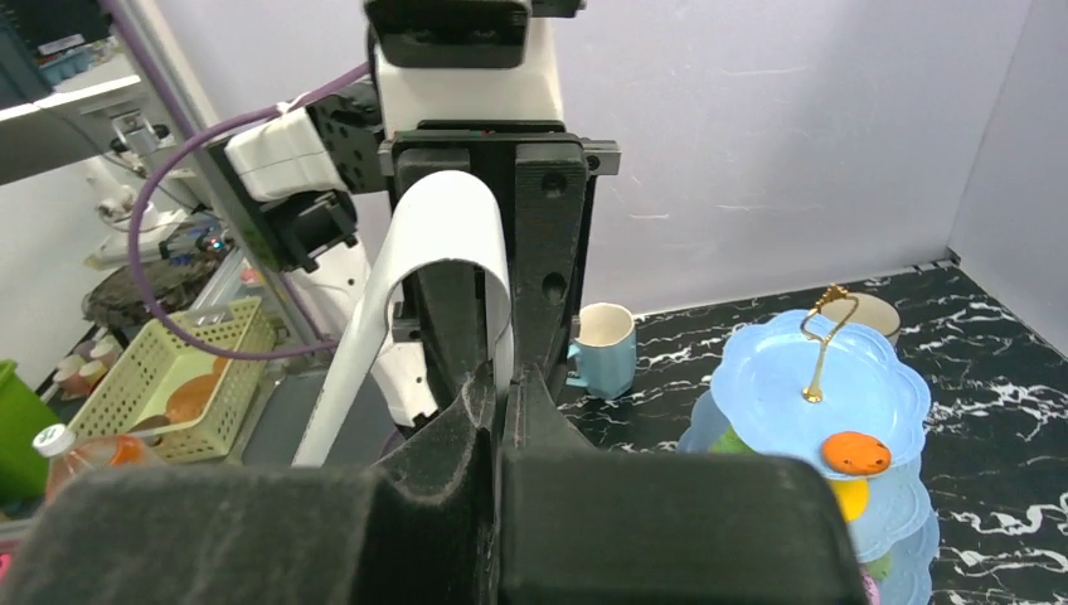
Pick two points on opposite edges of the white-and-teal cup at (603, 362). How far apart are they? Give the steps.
Physical size ≈ 12.7 cm
Edge pixels: (603, 303), (603, 398)
Size in the image = 398 − 303 = 95 px
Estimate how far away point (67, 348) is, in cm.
218.3
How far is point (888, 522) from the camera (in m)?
0.45
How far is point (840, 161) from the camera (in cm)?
77.1
